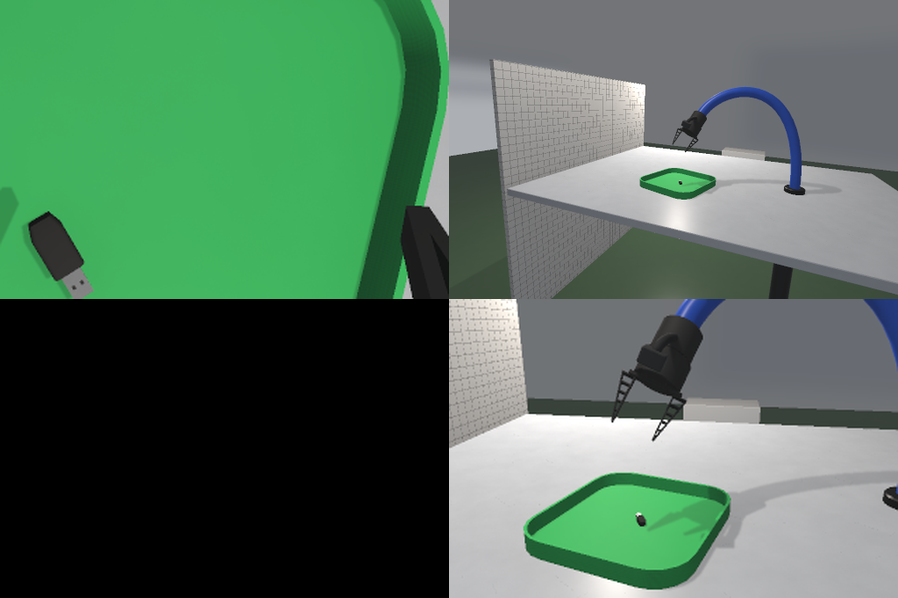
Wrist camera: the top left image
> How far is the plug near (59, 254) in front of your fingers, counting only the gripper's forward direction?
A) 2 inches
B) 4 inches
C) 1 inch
B
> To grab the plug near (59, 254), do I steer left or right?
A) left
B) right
A
